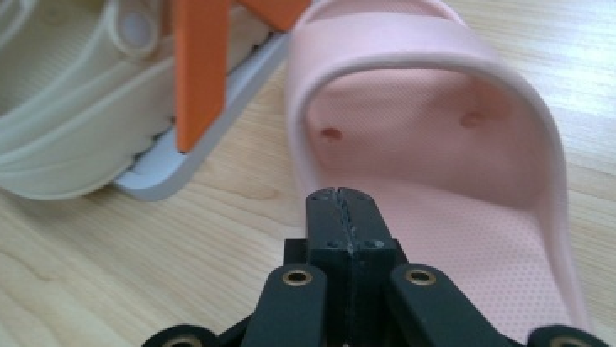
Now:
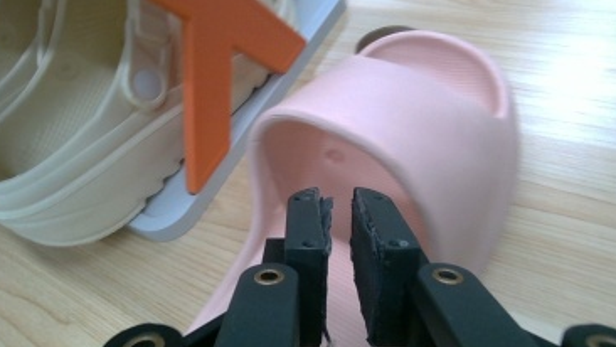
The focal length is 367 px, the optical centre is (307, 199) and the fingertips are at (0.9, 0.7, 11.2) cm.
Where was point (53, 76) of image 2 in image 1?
[39, 19]
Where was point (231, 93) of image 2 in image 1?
[227, 48]
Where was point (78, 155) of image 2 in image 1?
[59, 102]
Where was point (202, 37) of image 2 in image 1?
out of view
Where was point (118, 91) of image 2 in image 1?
[105, 35]
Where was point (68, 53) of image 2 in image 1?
out of view
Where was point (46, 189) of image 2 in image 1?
[25, 136]
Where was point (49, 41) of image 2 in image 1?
out of view
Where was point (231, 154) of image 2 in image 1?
[226, 114]
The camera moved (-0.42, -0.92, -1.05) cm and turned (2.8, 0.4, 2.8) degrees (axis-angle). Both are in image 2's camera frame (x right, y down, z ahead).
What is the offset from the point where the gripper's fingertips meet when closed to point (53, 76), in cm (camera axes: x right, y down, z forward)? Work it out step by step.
In image 1: (39, 19)
Lens distortion: small
Corrected for the turn = (39, 19) rotated by (-2.8, -0.4, -2.8) degrees = (33, 53)
Shift in y = 53 - 76 = -23 px
Pixels from centre = 53 - 199 = -146 px
Depth = (focal length * move down - pixels from centre * move ahead) / shift = (367 * (-0.92) - (-146) * (-1.05)) / (-23) = (-337.64 - 153.3) / (-23) = -490.94 / (-23) = 21.3 cm
Right of the camera ~ -14.9 cm
Down from the camera ~ -7.2 cm
Offset = (right, down, depth) - fingertips = (-14.9, -7.2, 21.3) - (0.9, 0.7, 11.2) = (-15.8, -7.9, 10.1) cm
Would the fingertips close on that exact spot? no
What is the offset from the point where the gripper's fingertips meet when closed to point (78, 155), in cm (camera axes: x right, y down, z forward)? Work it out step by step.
In image 1: (59, 102)
Lens distortion: small
Corrected for the turn = (59, 102) rotated by (-2.8, -0.4, -2.8) degrees = (54, 133)
Shift in x = 54 - 78 = -24 px
Pixels from centre = 54 - 307 = -253 px
Depth = (focal length * move right - pixels from centre * move ahead) / shift = (367 * (-0.42) - (-253) * (-1.05)) / (-24) = (-154.14 - 265.65) / (-24) = -419.79 / (-24) = 17.5 cm
Right of the camera = (x - centre x) * depth / focal length = (78 - 307) * 17.5 / 367 = -10.9 cm
Down from the camera = (y - centre y) * depth / focal length = (155 - 199) * 17.5 / 367 = -2.1 cm
Offset = (right, down, depth) - fingertips = (-10.9, -2.1, 17.5) - (0.9, 0.7, 11.2) = (-11.8, -2.8, 6.3) cm
Would the fingertips close on that exact spot? no
